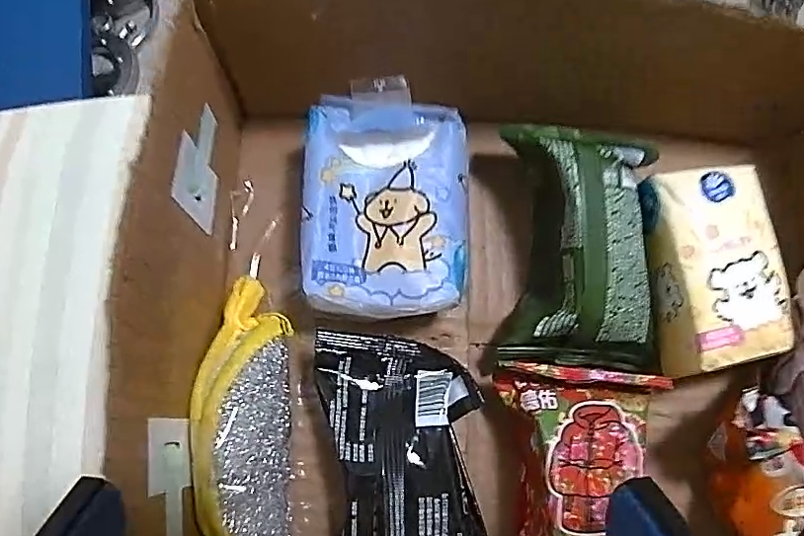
> gripper aperture needed for the blue tissue pack at (383, 236)? A rough figure will do.
In reality, the blue tissue pack at (383, 236) is 7 centimetres wide.
> How far off is the box at (717, 84) from whoever took this picture? A rough figure will do.
The camera is separated from the box at (717, 84) by 25 centimetres.
> Say the depth of the blue tissue pack at (383, 236). A rough figure will do.
From the viewpoint of this photo, the blue tissue pack at (383, 236) is 26 centimetres away.
> Kindly provide the distance between the box at (717, 84) and the blue tissue pack at (383, 236). A rough figure will do.
distance from the box at (717, 84) to the blue tissue pack at (383, 236) is roughly 19 centimetres
